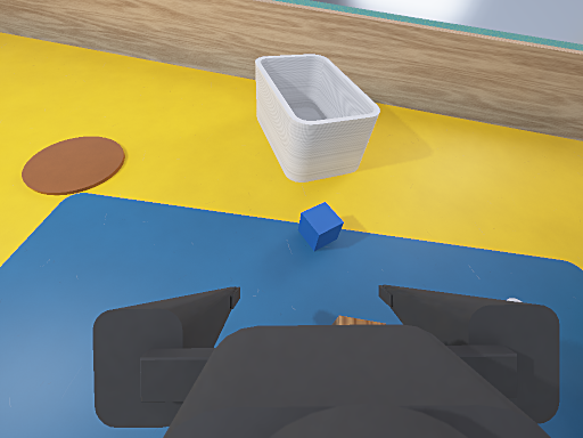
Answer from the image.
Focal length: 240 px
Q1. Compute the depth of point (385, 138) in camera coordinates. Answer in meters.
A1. Approximately 0.377 m

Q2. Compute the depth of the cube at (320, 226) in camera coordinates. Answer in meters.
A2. Approximately 0.226 m

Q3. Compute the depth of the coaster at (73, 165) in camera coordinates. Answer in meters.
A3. Approximately 0.283 m

